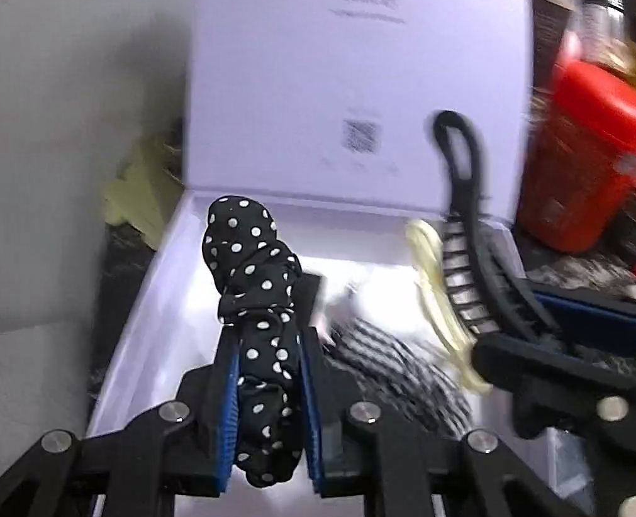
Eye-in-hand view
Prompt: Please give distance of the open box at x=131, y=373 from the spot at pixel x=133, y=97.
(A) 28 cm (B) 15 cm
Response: A

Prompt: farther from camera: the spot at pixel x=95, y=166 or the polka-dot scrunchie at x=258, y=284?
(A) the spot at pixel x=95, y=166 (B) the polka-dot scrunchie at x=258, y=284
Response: A

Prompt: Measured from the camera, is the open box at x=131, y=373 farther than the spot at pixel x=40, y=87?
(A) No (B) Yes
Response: A

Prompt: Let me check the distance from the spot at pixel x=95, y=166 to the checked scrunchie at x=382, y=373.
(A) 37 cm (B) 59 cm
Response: A

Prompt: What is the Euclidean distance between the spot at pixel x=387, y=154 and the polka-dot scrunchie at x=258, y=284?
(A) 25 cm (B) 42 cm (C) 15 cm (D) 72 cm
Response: C

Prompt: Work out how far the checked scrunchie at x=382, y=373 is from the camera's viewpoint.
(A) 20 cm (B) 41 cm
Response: A

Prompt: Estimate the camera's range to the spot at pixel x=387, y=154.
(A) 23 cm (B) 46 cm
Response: A

